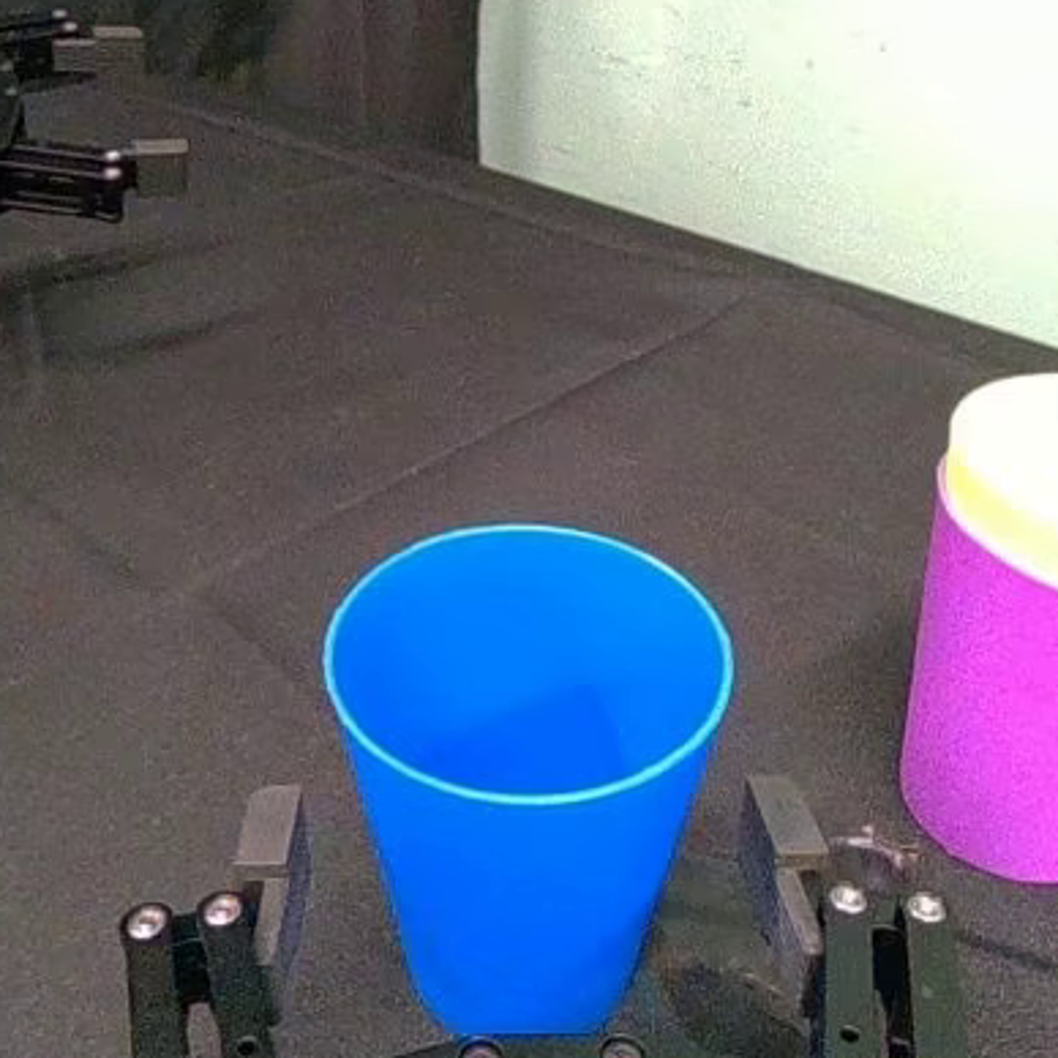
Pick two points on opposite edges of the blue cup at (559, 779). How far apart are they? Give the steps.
Real span ~ 5.0 cm
Edges: (358, 779), (699, 779)
Span in the image = 699 - 358 = 341 px
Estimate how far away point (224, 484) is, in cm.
35.7
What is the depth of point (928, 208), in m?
0.72
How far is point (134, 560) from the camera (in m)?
0.32
